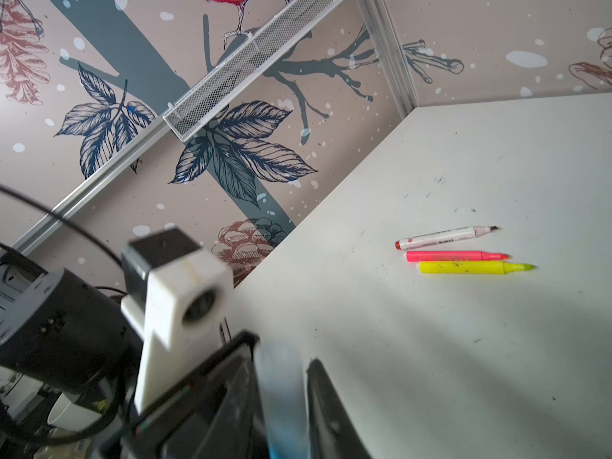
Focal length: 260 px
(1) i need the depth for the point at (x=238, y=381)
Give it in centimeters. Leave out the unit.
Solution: 8.0
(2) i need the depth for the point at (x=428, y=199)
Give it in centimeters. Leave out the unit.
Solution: 48.5
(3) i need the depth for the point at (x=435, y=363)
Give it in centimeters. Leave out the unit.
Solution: 31.5
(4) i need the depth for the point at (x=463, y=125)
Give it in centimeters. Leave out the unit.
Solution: 56.6
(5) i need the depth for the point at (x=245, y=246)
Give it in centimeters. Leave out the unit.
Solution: 68.8
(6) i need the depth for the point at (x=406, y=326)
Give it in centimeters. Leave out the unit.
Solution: 36.0
